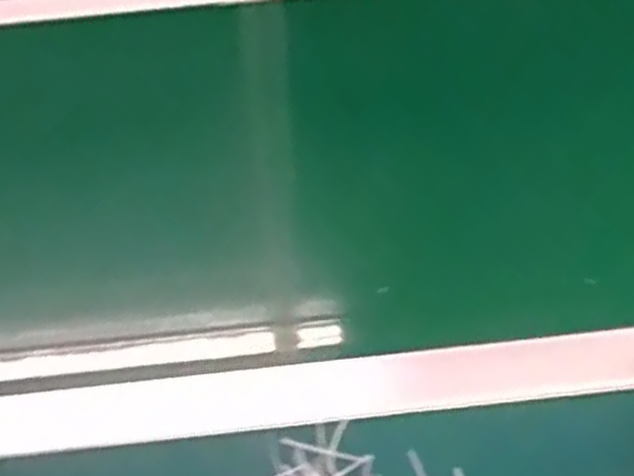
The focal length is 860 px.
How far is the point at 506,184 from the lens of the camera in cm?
95.6

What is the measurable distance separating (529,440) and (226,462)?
0.16 metres

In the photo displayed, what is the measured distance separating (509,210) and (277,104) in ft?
0.92

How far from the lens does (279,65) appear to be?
87.8 centimetres

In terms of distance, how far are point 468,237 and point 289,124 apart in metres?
0.24

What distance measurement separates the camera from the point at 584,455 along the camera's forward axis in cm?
44.4

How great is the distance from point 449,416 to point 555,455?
5.9 cm

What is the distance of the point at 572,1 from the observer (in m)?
0.86

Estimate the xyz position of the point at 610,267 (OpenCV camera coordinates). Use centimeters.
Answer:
(32.6, 3.6, 97.6)

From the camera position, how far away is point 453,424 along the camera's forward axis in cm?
45.9

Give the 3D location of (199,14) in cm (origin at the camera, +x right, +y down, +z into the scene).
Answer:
(-10.7, -19.8, 81.1)

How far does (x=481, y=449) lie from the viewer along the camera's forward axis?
0.44 meters

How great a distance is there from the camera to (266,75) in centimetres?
87.9

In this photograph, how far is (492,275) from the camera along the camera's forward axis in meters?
0.98

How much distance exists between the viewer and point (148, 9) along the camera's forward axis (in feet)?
2.64

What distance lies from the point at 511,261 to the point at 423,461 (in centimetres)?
57.0

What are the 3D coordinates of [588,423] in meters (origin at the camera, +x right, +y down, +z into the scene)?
(0.146, 0.101, 0.461)
